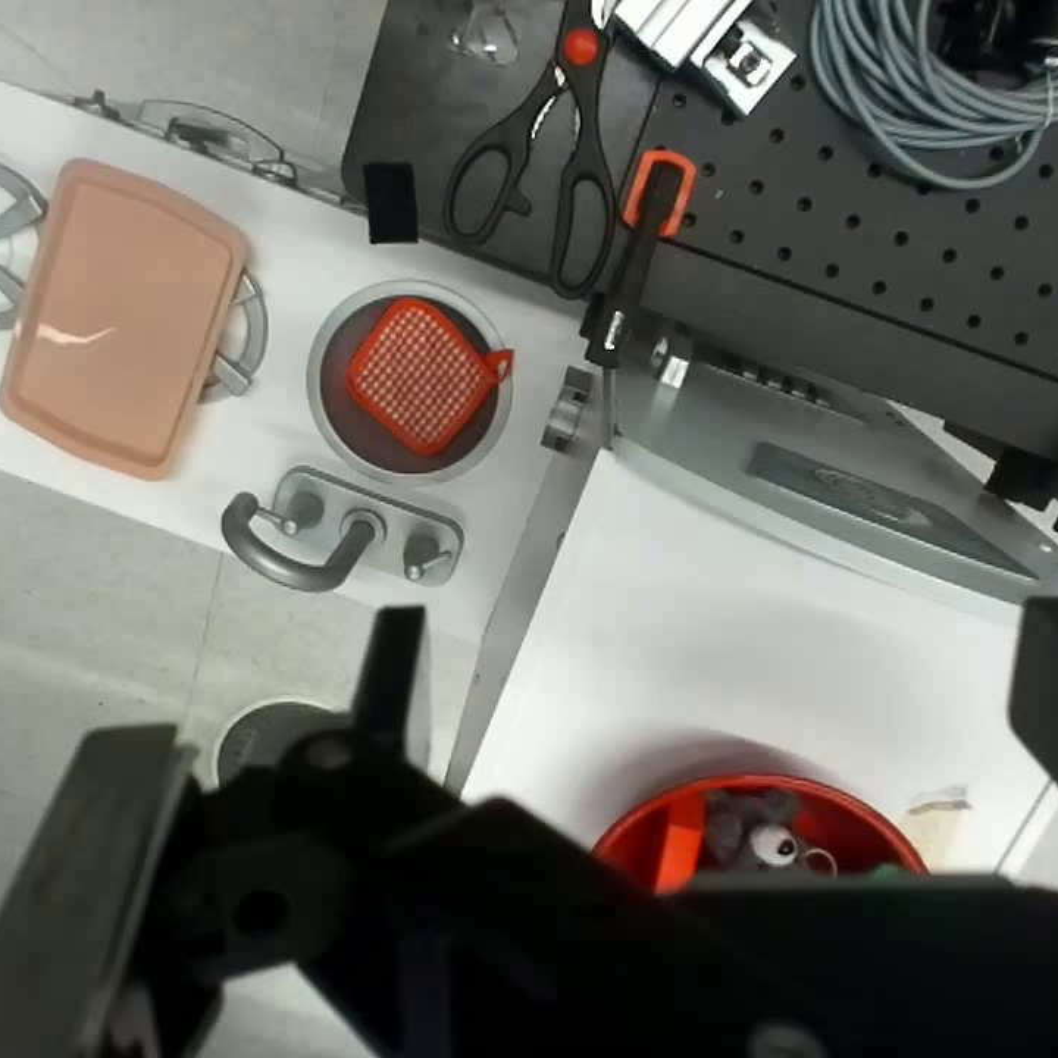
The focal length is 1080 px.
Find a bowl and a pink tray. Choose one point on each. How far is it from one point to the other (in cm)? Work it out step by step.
Bowl: at (754, 782), depth ≈ 45.1 cm
Pink tray: at (124, 316), depth ≈ 84.1 cm
Gap in the image plane ≈ 49.2 cm
Depth gap = 84.1 − 45.1 = 39.0 cm
Distance = √(gap in the image plane² + depth gap²) = √(49.2² + 39.0²) = 62.8 cm
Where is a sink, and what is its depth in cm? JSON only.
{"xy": [379, 444], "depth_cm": 88.6}
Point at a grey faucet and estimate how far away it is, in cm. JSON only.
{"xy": [301, 575], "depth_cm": 76.1}
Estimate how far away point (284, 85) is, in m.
1.241
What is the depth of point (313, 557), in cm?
89.9
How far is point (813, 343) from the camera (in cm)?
56.5
